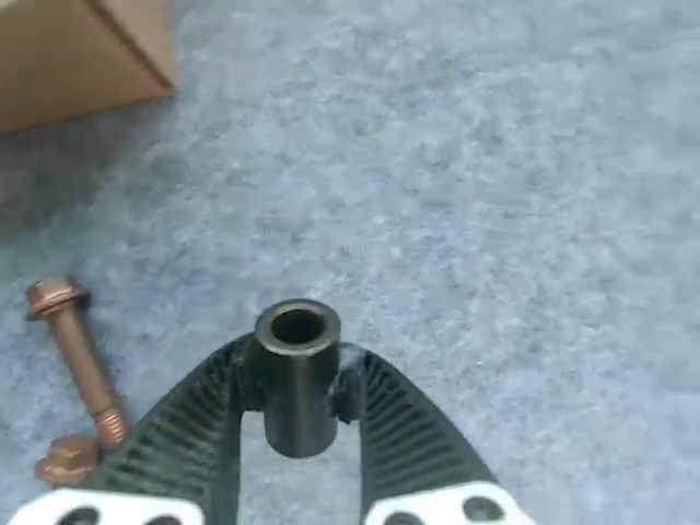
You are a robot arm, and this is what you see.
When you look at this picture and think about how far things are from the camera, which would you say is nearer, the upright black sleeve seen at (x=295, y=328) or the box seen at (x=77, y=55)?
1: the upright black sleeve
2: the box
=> 1
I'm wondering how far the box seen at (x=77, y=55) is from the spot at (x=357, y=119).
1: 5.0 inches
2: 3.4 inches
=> 2
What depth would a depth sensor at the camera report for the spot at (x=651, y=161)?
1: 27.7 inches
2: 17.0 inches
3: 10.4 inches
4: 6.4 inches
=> 4
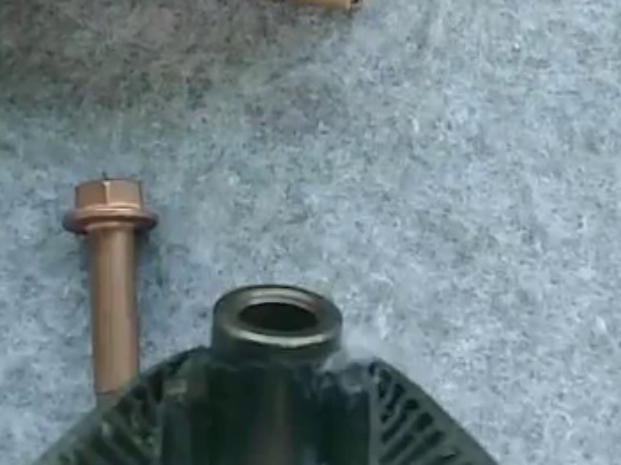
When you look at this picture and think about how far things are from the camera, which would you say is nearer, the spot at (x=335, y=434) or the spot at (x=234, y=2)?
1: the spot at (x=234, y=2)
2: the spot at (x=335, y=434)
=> 2
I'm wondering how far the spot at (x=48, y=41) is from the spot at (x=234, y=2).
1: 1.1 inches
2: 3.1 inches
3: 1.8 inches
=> 3
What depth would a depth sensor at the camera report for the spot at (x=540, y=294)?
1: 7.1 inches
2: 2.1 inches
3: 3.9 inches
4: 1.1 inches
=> 1
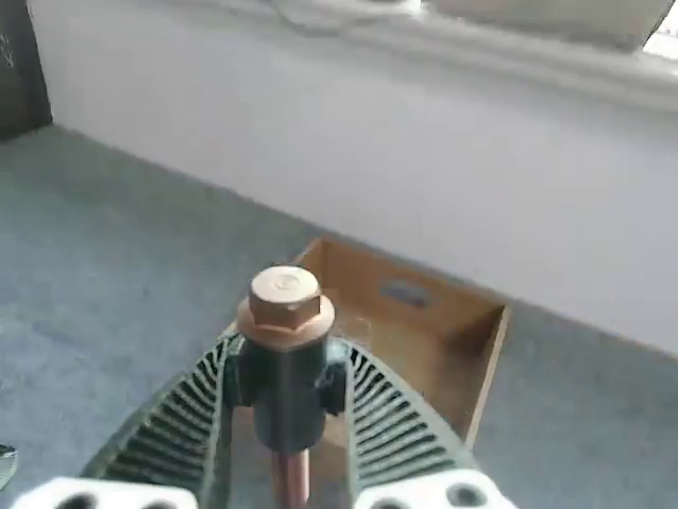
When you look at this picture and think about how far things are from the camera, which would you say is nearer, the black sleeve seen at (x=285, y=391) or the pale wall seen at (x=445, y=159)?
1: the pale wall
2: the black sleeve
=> 2
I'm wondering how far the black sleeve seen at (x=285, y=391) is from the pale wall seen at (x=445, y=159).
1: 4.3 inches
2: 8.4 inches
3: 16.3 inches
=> 3
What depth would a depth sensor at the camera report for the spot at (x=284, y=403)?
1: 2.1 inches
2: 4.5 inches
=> 2
